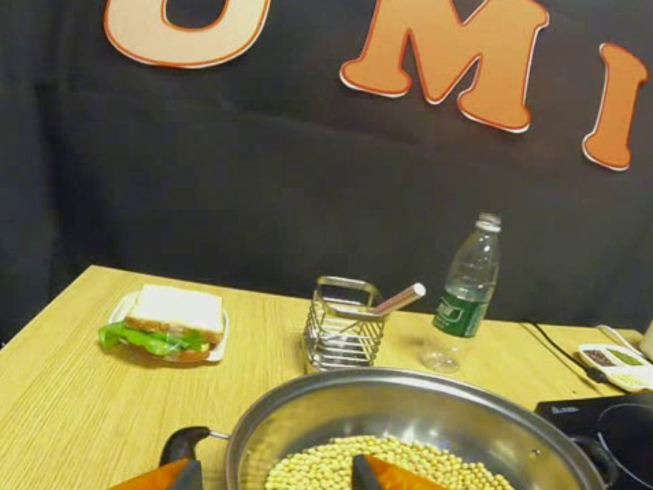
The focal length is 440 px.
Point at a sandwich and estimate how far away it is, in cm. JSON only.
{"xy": [175, 326], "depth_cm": 43.2}
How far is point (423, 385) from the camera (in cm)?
35.7
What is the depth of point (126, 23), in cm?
62.1
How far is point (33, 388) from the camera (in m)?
0.333
